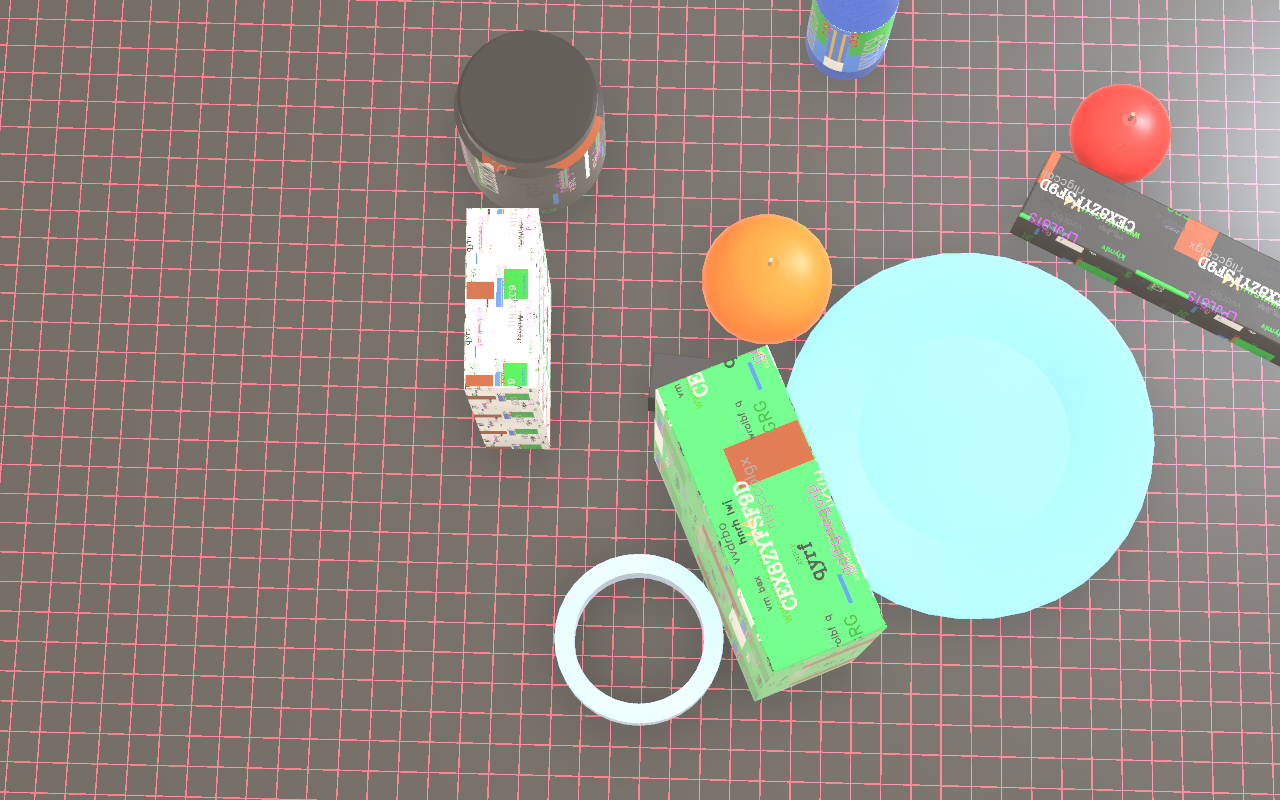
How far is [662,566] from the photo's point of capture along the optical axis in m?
1.359

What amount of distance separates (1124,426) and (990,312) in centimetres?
10.5

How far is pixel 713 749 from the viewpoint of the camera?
1.362 m

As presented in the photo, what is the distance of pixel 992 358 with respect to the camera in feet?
4.605

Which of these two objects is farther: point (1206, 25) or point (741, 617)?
point (1206, 25)

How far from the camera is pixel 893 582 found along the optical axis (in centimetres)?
136.3

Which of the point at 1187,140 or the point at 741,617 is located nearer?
the point at 741,617

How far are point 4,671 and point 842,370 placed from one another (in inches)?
20.76

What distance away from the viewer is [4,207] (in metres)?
1.427

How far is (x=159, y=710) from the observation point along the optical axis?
1.367 meters

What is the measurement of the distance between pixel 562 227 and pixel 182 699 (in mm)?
363

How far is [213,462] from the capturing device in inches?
54.95

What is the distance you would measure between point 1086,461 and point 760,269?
0.755 feet

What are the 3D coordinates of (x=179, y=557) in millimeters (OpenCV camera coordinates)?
(-274, 94, 1385)

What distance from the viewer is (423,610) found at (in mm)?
1378

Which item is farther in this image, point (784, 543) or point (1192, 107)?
point (1192, 107)

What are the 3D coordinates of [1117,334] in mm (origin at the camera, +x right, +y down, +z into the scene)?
(285, -39, 1389)
